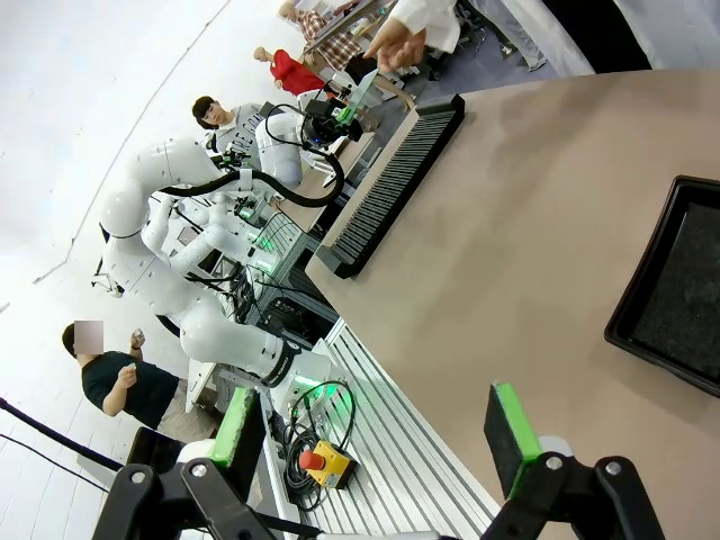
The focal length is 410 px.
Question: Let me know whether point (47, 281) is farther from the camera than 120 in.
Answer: yes

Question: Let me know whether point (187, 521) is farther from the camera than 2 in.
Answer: yes

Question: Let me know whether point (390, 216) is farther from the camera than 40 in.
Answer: no

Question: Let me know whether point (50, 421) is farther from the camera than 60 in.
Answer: yes

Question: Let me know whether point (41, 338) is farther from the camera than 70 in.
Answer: yes

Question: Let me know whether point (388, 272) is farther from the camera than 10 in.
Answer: yes

